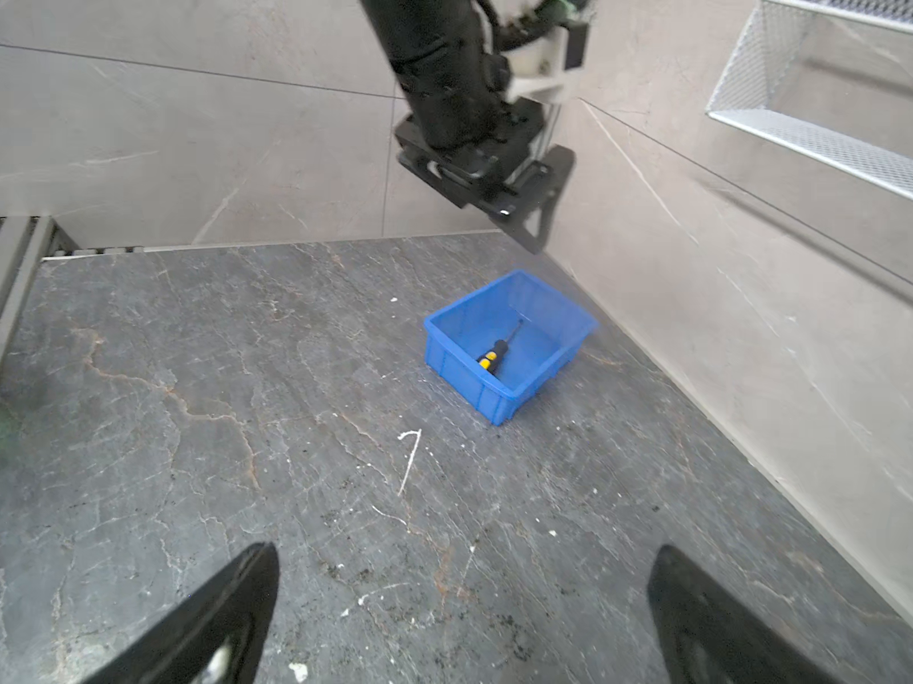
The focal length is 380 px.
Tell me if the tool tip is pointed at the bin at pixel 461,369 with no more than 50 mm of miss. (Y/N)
N
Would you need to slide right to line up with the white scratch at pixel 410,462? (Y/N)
N
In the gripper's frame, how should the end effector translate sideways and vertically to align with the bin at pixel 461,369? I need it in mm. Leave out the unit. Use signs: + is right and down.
-5, 123
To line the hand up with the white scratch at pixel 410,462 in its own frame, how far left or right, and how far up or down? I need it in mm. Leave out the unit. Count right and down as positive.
-53, 175
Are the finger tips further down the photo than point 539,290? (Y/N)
Y
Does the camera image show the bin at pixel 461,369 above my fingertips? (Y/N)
Y
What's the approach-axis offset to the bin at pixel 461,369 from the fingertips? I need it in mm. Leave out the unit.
288
